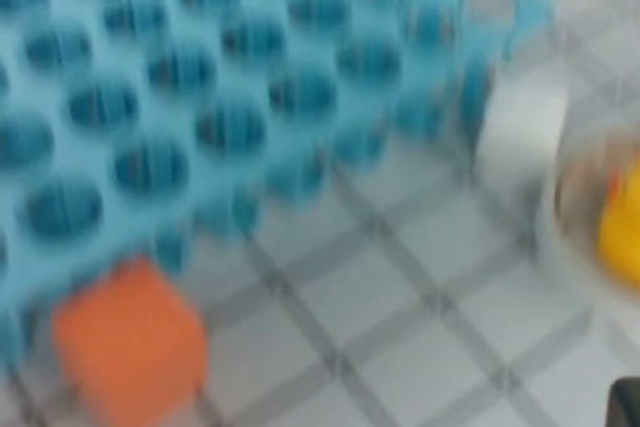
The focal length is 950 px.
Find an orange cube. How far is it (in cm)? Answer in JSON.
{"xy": [129, 335], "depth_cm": 30.7}
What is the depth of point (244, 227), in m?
0.376
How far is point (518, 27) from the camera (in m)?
0.403
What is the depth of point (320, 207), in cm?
39.4
